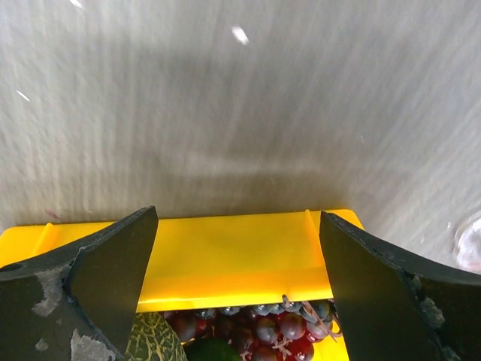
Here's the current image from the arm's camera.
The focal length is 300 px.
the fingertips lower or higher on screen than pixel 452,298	higher
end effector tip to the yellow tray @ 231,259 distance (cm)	2.9
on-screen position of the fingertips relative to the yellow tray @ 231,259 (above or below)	above
